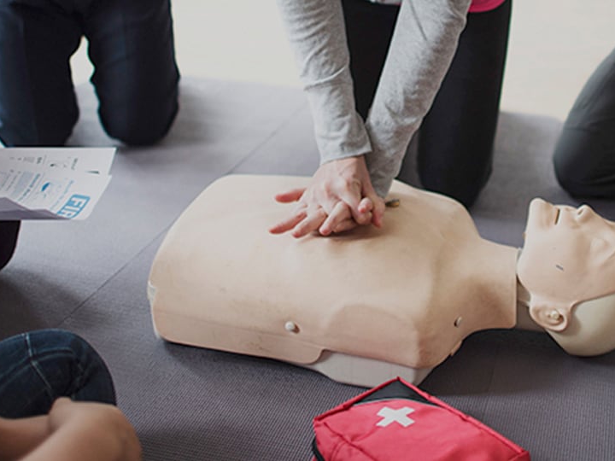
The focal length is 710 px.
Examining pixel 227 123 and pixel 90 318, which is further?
pixel 227 123

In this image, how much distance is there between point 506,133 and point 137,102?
1.02m

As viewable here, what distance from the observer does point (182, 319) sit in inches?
45.8

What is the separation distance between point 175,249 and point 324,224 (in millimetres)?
253

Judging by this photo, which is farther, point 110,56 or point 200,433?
point 110,56

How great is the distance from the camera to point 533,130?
2.03m

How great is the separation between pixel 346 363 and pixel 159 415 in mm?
299

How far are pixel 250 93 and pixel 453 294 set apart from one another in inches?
52.8

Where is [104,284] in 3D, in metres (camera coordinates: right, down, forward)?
(-0.40, 0.11, 1.40)

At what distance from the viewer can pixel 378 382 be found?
1.11 metres

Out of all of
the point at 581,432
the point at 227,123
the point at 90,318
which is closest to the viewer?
the point at 581,432

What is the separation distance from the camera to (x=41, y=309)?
1.32 meters

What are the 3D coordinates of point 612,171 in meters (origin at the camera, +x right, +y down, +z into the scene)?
(0.72, -0.14, 1.66)

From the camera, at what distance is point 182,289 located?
1.15 metres

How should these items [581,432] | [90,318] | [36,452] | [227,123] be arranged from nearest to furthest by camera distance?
[36,452] < [581,432] < [90,318] < [227,123]

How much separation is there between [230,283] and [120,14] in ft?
3.32

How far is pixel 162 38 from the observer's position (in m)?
1.90

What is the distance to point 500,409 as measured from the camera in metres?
1.10

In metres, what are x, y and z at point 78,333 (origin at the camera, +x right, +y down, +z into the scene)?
(-0.40, 0.18, 1.26)

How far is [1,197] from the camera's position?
3.58ft

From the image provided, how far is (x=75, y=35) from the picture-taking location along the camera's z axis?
72.8 inches

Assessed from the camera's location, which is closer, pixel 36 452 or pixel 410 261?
pixel 36 452

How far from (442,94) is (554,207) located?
50 centimetres
